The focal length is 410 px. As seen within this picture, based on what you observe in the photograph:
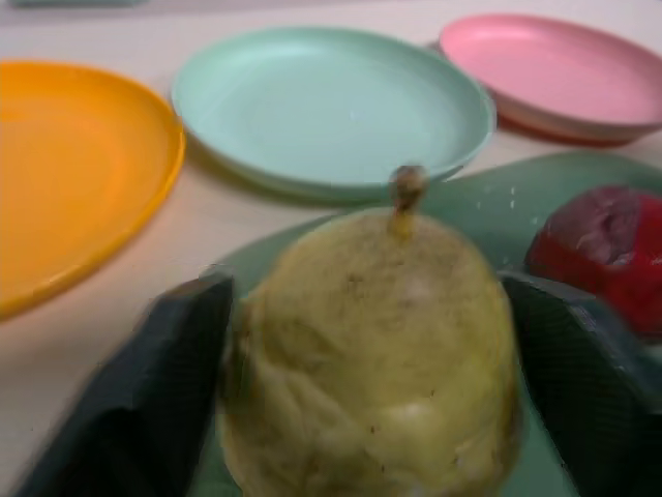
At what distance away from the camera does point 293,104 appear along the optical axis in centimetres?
28.0

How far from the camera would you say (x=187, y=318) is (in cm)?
7.1

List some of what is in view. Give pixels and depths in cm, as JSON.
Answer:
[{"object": "pale yellow pear", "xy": [372, 351], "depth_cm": 6.7}]

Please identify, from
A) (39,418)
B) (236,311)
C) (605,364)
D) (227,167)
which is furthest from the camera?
(227,167)

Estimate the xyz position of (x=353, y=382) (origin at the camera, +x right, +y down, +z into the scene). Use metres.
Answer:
(0.004, 0.022, 0.067)

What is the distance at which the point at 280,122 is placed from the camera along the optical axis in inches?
10.32

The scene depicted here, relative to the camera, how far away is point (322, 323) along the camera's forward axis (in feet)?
0.231

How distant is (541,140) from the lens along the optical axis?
276mm

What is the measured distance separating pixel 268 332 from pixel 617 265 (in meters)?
0.123

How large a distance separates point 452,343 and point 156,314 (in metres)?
0.051

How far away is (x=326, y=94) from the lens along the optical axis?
0.292m

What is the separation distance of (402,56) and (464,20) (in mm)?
91

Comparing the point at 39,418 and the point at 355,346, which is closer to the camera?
the point at 355,346

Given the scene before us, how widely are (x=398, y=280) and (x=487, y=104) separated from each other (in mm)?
233

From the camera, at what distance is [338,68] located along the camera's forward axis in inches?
12.39

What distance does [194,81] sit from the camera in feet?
0.852

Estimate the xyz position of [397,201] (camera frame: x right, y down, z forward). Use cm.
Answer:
(1.2, -0.9, 7.5)
